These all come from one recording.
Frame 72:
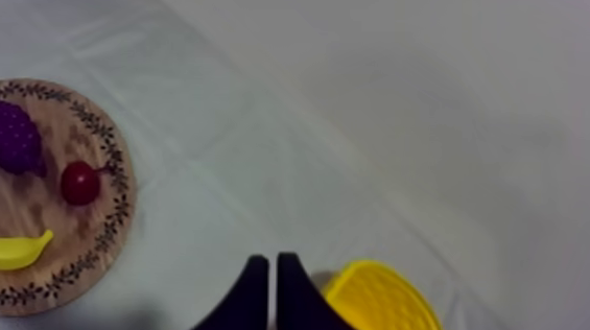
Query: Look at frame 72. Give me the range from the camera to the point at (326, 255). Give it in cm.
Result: 54.3
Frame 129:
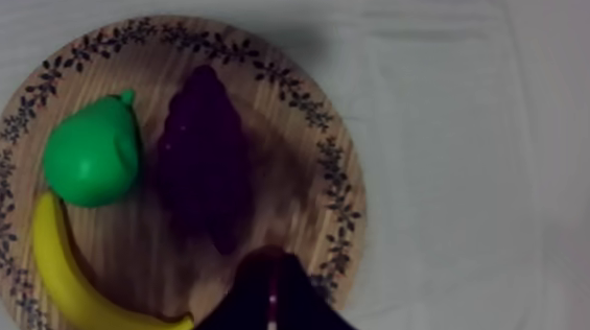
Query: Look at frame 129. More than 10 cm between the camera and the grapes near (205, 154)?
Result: Yep.
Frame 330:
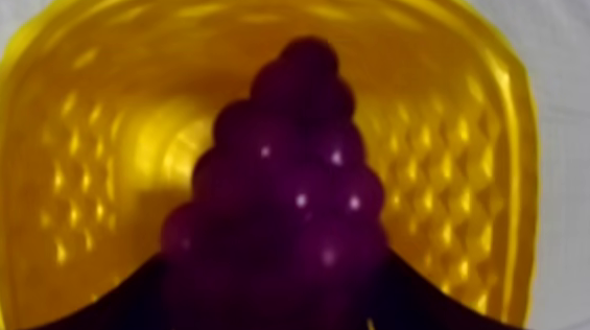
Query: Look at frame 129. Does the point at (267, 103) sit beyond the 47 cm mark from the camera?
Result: Nope.
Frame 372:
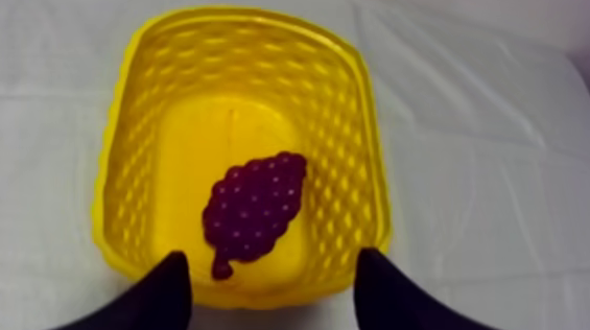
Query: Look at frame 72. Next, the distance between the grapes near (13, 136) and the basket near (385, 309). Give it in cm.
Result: 49.2
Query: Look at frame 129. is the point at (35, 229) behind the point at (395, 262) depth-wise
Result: Nope.
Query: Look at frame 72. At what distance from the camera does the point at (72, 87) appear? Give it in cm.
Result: 48.3
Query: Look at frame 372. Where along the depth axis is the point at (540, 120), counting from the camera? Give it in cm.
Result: 50.3
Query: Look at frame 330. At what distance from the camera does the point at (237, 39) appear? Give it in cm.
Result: 15.2
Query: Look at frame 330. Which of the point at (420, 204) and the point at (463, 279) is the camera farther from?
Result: point at (420, 204)
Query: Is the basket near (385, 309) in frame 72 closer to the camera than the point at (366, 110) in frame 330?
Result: Nope.
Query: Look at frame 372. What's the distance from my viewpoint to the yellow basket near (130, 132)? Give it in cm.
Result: 25.8
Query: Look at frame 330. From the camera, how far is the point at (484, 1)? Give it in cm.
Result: 23.4
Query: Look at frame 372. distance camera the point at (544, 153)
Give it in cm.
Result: 47.7
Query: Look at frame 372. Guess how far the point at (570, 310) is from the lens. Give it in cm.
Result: 38.2
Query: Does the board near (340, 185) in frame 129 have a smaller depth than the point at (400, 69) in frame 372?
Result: Yep.
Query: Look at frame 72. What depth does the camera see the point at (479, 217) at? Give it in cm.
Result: 59.1
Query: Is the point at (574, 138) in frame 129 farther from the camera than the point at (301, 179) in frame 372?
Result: Yep.
